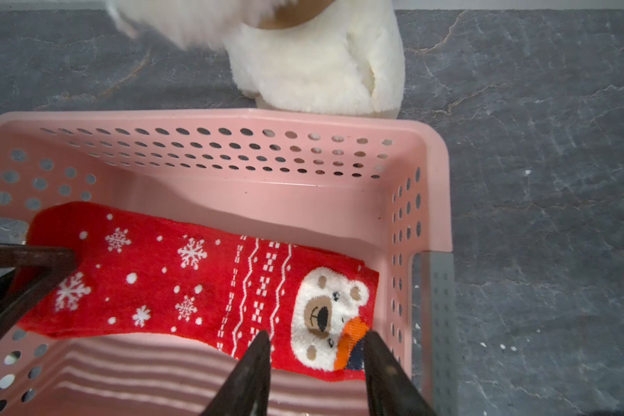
| the snowflake sock offset from the jaw tips along pointing direction | 7.3 centimetres |
| lateral correction for the snowflake sock | Left |
